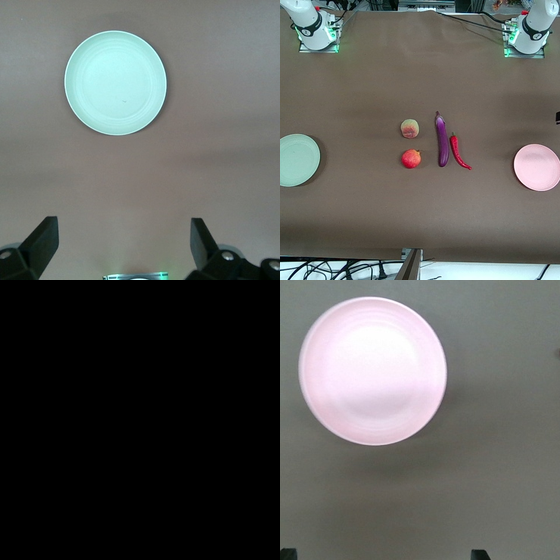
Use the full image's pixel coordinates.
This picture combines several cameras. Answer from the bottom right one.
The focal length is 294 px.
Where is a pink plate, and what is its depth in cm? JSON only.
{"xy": [372, 371], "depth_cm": 41.2}
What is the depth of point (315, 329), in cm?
37.6
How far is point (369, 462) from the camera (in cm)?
46.2
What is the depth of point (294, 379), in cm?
41.9
